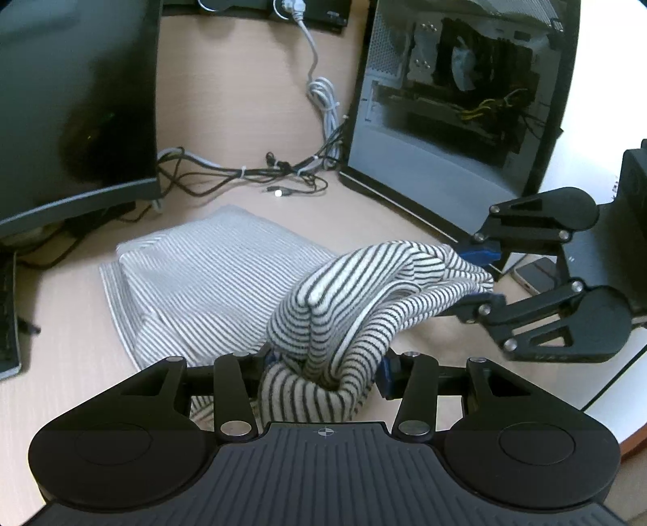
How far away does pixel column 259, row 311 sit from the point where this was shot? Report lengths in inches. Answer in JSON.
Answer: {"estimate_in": 9.1}
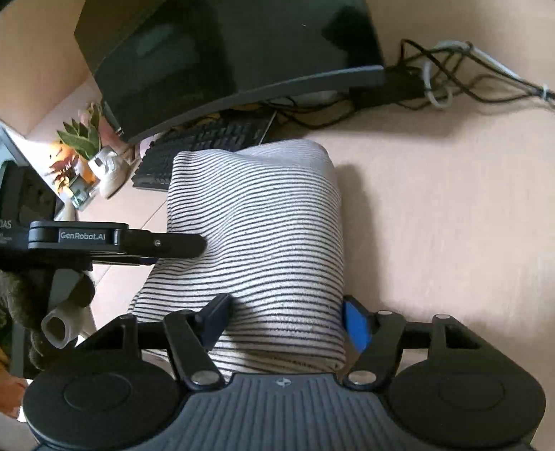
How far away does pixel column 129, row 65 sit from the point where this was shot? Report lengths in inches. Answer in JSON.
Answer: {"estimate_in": 15.1}
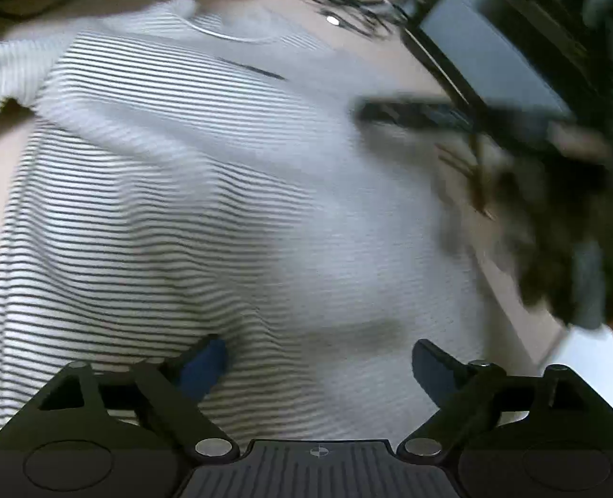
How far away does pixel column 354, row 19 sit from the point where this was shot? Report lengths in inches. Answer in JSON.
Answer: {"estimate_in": 17.2}
